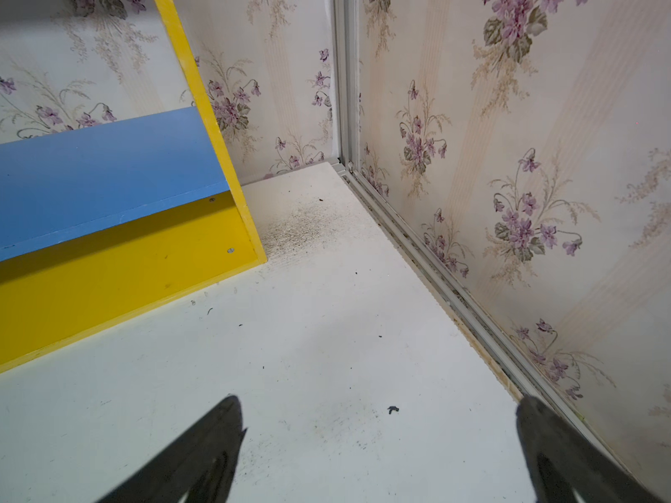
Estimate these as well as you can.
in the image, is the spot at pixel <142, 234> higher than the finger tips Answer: yes
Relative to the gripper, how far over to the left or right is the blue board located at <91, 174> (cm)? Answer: left by 32.0
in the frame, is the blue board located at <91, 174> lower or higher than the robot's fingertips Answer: higher
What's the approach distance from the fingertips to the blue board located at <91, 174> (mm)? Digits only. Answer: 262
